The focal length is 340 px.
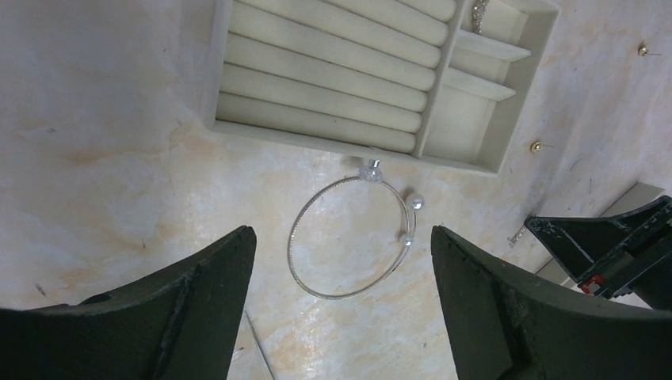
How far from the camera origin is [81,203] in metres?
0.184

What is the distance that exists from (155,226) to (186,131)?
6.1cm

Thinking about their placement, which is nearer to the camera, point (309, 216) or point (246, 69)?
point (246, 69)

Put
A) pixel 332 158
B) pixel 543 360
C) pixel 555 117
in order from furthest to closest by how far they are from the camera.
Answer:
pixel 555 117 > pixel 332 158 > pixel 543 360

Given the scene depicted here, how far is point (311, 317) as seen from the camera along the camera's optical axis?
0.285m

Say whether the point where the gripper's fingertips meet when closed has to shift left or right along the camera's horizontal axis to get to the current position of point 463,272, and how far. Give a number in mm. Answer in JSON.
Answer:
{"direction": "right", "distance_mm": 39}

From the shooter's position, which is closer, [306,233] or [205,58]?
[205,58]

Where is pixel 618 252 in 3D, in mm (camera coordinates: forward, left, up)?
(283, -231, -52)

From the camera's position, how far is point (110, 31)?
0.164 metres

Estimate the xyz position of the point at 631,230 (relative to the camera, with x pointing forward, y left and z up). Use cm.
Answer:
(28.2, -24.2, -3.4)

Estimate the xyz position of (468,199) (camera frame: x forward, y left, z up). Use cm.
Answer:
(31.8, -11.8, -0.8)

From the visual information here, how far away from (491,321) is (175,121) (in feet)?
0.594

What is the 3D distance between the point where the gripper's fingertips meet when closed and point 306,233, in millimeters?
108

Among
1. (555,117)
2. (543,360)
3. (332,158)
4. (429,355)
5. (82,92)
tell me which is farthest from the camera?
(429,355)

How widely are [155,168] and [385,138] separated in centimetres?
14.3

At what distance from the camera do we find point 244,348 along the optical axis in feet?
0.871

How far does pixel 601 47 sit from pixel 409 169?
23.4cm

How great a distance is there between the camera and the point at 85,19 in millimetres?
158

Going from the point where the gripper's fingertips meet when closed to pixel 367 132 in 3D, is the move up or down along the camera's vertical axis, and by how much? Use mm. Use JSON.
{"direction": "up", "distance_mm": 57}

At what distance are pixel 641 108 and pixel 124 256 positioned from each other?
53.2 centimetres

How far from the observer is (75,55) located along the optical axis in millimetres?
161

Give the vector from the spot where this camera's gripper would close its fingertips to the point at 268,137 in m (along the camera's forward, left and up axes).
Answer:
(0.040, 0.041, 0.049)

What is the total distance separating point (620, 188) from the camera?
439mm

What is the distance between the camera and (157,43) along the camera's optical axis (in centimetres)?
17.3

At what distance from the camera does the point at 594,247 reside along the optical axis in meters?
0.305

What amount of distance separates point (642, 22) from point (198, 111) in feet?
1.391

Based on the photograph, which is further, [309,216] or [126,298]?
[309,216]
